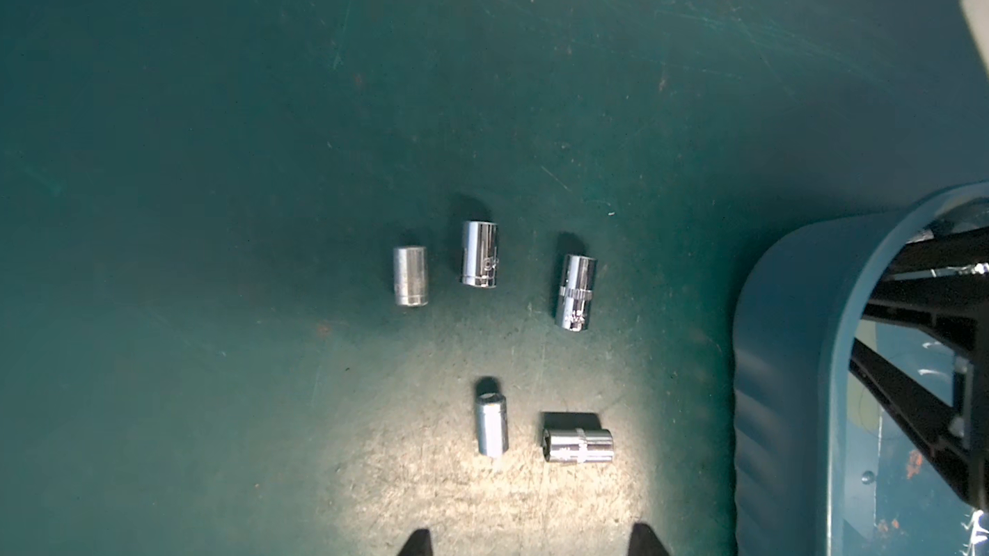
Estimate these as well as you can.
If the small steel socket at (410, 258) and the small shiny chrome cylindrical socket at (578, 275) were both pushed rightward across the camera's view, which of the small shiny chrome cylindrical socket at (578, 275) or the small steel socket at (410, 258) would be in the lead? the small shiny chrome cylindrical socket
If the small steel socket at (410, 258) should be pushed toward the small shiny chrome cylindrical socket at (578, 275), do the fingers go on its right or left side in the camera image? left
